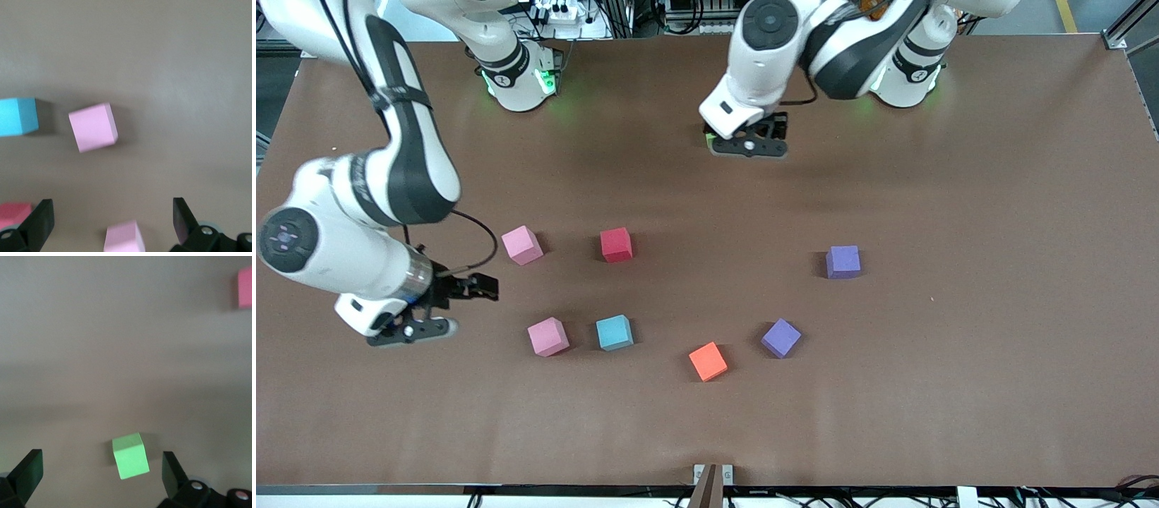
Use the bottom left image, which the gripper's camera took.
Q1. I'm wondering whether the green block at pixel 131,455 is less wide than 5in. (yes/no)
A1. yes

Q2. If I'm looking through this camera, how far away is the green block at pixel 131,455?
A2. 39.0cm

